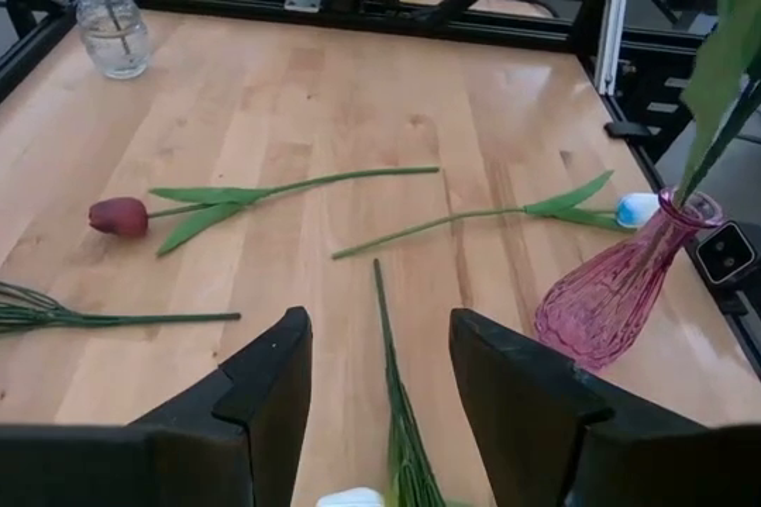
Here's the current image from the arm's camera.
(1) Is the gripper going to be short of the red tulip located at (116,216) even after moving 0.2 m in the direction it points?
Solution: Yes.
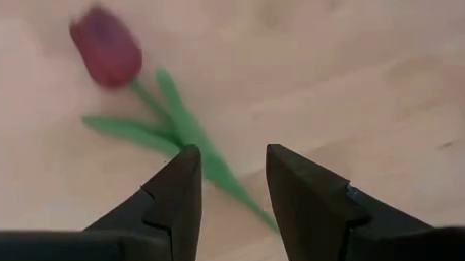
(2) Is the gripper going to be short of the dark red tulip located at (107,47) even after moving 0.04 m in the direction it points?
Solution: Yes.
